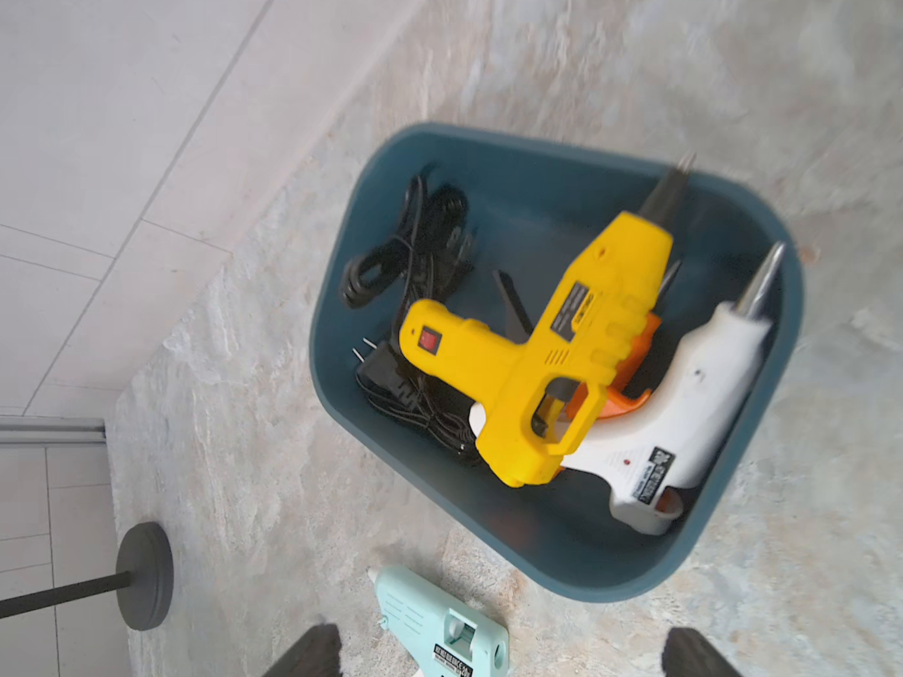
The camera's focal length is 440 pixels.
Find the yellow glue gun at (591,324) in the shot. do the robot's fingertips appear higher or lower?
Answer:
lower
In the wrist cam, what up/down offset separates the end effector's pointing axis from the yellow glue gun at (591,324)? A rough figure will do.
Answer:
4 centimeters up
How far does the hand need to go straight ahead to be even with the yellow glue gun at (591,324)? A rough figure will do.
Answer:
10 centimeters
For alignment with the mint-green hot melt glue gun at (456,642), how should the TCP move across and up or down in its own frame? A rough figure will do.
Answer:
3 centimeters left, then 16 centimeters down
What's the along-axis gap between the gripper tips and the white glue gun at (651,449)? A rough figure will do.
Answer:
10 centimeters
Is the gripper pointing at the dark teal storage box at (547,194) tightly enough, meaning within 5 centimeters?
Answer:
no
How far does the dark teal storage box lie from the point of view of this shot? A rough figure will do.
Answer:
24 centimeters
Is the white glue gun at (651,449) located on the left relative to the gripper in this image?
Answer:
no
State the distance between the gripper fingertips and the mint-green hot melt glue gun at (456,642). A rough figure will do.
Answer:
20 centimeters
